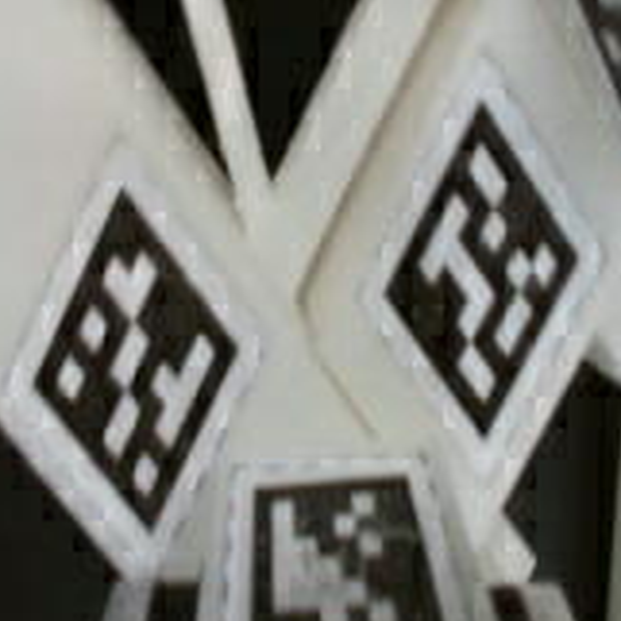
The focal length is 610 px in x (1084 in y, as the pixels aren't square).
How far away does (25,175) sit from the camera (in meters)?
0.079

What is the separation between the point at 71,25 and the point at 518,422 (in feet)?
0.228

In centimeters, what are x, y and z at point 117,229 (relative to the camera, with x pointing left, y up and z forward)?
(2.6, 0.6, 8.2)

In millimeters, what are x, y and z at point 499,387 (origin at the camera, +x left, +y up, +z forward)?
(-28, -6, 90)

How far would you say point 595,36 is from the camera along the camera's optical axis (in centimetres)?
7.7

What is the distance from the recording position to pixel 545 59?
0.273 ft

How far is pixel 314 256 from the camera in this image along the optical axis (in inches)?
3.70

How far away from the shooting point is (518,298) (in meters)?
0.088

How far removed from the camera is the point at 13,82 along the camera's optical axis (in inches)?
3.04

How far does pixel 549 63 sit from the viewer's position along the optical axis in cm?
8.3

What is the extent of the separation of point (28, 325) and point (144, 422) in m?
0.017

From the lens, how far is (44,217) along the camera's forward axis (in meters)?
0.080

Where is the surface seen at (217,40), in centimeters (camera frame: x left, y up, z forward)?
(1.4, 2.2, 8.9)

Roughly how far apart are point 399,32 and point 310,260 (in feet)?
0.075

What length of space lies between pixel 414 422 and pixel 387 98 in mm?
27

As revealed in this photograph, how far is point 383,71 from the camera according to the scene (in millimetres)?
90

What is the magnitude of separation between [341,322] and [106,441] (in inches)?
1.36

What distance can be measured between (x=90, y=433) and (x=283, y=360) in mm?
28
